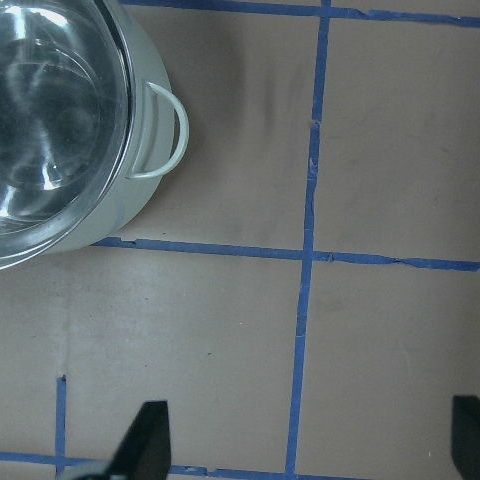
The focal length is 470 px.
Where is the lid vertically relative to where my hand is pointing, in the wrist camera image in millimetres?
up: 159 millimetres

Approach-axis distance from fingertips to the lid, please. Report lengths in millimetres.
234 millimetres

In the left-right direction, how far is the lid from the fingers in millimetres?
left: 200 millimetres

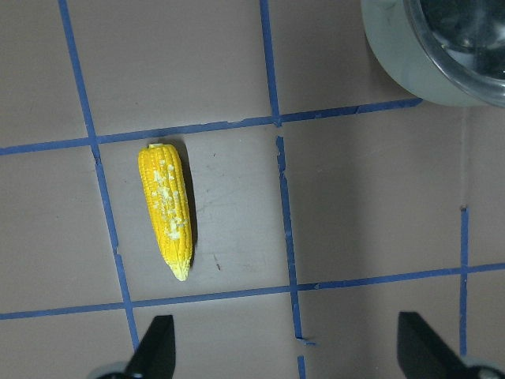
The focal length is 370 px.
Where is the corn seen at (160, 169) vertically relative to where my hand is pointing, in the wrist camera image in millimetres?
up: 52 millimetres

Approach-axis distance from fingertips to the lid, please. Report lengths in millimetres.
266 millimetres

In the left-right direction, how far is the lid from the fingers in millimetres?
right: 211 millimetres

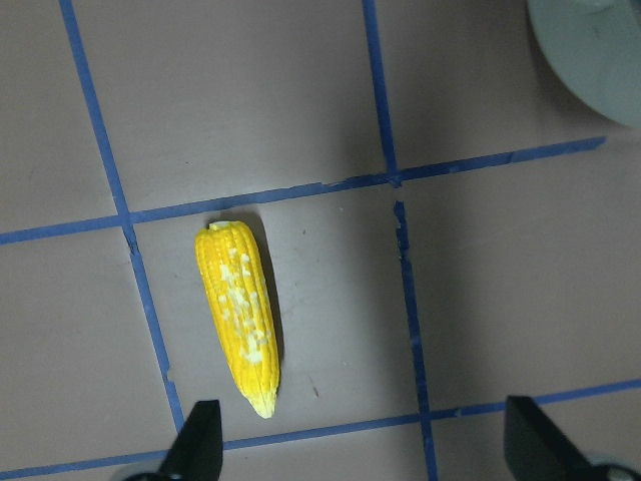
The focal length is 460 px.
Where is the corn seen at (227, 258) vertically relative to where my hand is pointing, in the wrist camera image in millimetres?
up: 21 millimetres

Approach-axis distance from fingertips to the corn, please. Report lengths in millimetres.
211 millimetres

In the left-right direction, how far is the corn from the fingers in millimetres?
left: 90 millimetres

